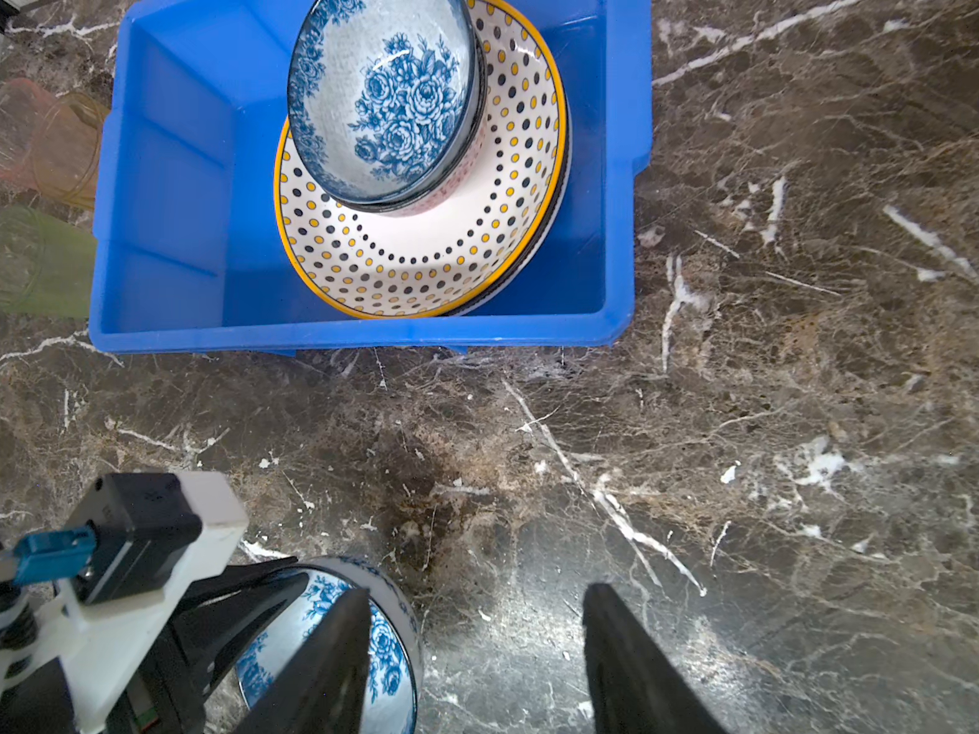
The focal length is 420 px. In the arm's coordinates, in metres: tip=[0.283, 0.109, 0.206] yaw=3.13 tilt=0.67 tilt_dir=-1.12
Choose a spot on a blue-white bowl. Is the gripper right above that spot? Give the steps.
Blue-white bowl: pixel (391, 97)
Spot straight below the gripper: (570, 486)
Error right in the picture ≈ -0.094 m
Error up in the picture ≈ 0.228 m
Picture right, in the arm's axes = (cos(yaw), sin(yaw)) = (cos(3.13), sin(3.13)) = (-1.000, 0.012)
Picture up, in the arm's axes = (-sin(yaw), cos(yaw)) = (-0.012, -1.000)
Move = error right * picture right + error up * picture up = -0.094 * (-1.000, 0.012) + 0.228 * (-0.012, -1.000) = (0.091, -0.229) m
Target = tip + move = (0.283, 0.109) + (0.091, -0.229) = (0.374, -0.120) m
Distance to move = sqrt(0.091^2 + (-0.229)^2) = 0.246 m
Lined up (within 0.02 m)? 0.246 >= 0.02, so no
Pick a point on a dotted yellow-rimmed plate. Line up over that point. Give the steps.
Dotted yellow-rimmed plate: pixel (430, 259)
Spot straight below the gripper: (570, 486)
Error right in the picture ≈ -0.085 m
Error up in the picture ≈ 0.143 m
Picture right, in the arm's axes = (cos(yaw), sin(yaw)) = (cos(3.13), sin(3.13)) = (-1.000, 0.012)
Picture up, in the arm's axes = (-sin(yaw), cos(yaw)) = (-0.012, -1.000)
Move = error right * picture right + error up * picture up = -0.085 * (-1.000, 0.012) + 0.143 * (-0.012, -1.000) = (0.083, -0.144) m
Target = tip + move = (0.283, 0.109) + (0.083, -0.144) = (0.366, -0.035) m
Distance to move = sqrt(0.083^2 + (-0.144)^2) = 0.166 m
Already lined up (within 0.02 m)? 0.166 >= 0.02, so no
